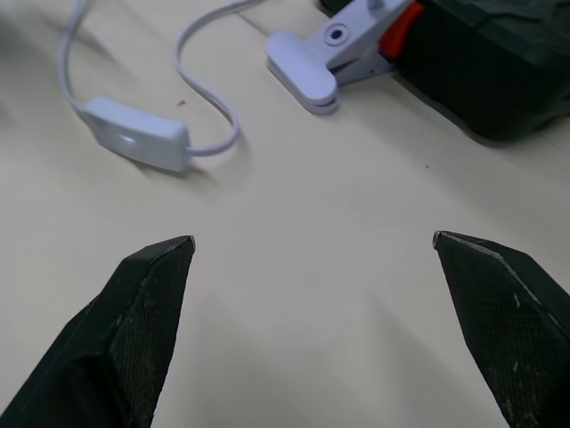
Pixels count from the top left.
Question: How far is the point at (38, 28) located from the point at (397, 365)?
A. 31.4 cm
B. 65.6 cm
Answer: A

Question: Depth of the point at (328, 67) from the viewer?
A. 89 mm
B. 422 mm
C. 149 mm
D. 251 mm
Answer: D

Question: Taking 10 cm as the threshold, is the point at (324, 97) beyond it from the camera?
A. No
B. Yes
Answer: B

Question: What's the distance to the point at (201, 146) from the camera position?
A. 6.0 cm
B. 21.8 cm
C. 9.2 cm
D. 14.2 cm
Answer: B

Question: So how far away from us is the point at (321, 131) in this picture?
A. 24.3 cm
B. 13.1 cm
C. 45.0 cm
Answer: A

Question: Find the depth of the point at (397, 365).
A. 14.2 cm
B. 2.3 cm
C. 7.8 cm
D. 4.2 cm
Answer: A

